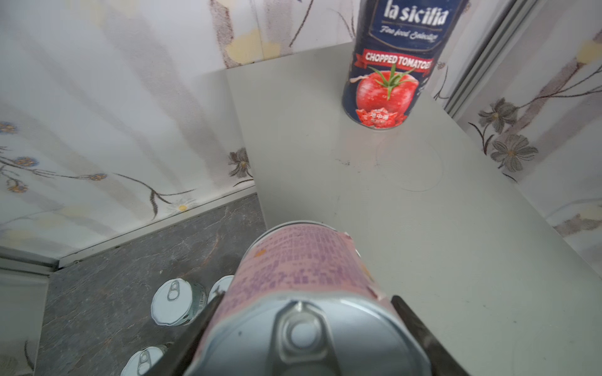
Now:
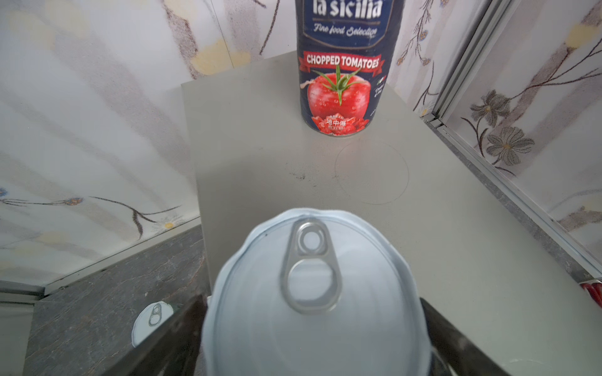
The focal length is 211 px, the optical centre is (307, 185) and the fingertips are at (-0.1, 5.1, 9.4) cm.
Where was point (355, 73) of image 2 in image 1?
[408, 72]
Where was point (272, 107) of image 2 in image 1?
[314, 97]
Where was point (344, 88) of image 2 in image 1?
[394, 85]
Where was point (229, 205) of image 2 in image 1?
[284, 184]
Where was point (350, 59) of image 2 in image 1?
[407, 59]
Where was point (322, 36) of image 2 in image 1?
[386, 37]
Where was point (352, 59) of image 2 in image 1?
[408, 59]
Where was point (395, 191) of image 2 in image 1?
[430, 181]
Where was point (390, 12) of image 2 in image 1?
[451, 21]
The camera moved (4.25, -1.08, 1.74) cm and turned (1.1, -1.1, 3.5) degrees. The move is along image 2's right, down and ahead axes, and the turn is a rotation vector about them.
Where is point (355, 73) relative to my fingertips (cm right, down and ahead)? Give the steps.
In image 1: (408, 72)
Lens distortion: small
With the camera's turn undone = (408, 72) rotated by (-1.1, 1.1, -3.5) degrees = (405, 70)
Disparity in x = 405 − 355 = 50 px
Pixels from centre = 405 − 307 = 98 px
Depth = (focal length × move right − pixels from centre × move ahead) / disparity = (211 × 4.25 − 98 × 1.74) / 50 = (896.75 − 170.52) / 50 = 726.23 / 50 = 14.5 cm
Right of the camera ≈ 3.3 cm
Down from the camera ≈ -7.2 cm
Offset = (right, down, depth) − fingertips = (3.3, -7.2, 14.5) − (-0.1, 5.1, 9.4) = (3.4, -12.3, 5.1) cm
Is that point where the fingertips would close? no
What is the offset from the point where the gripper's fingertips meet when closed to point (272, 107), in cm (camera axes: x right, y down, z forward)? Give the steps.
In image 1: (314, 97)
Lens distortion: small
With the camera's turn undone = (314, 97) rotated by (-1.1, 1.1, -3.5) degrees = (313, 101)
Disparity in x = 313 − 272 = 41 px
Pixels from centre = 313 − 307 = 6 px
Depth = (focal length × move right − pixels from centre × move ahead) / disparity = (211 × 4.25 − 6 × 1.74) / 41 = (896.75 − 10.44) / 41 = 886.31 / 41 = 21.6 cm
Right of the camera ≈ -3.6 cm
Down from the camera ≈ -7.5 cm
Offset = (right, down, depth) − fingertips = (-3.6, -7.5, 21.6) − (-0.1, 5.1, 9.4) = (-3.5, -12.6, 12.2) cm
Is that point where the fingertips would close? no
